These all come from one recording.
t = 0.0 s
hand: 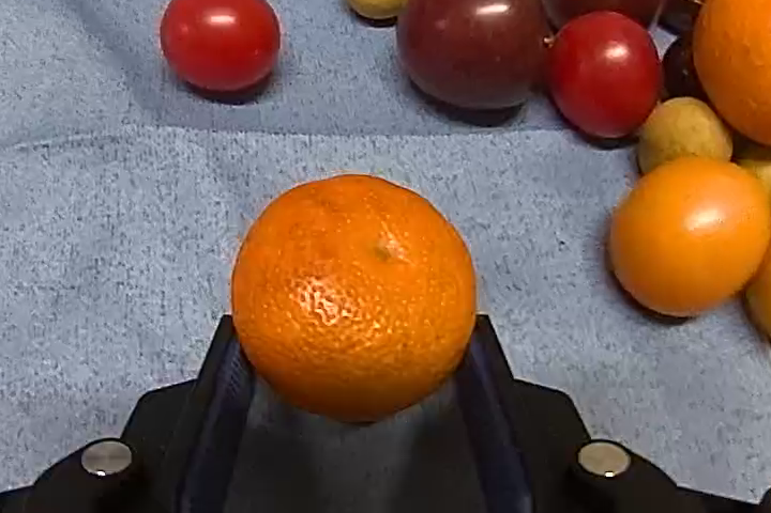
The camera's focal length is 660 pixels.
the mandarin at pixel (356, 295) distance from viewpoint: 97 mm
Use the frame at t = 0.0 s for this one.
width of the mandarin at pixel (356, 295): 40 mm
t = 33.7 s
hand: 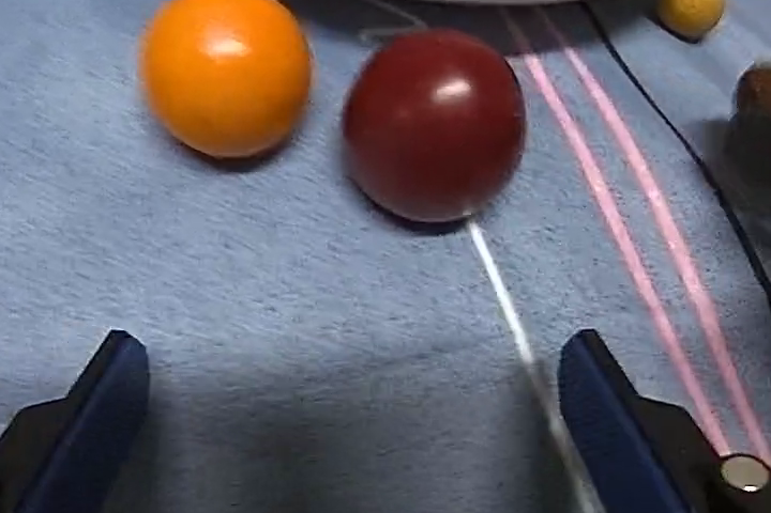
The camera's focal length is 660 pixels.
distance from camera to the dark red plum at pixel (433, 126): 125 mm
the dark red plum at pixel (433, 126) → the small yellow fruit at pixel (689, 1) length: 127 mm
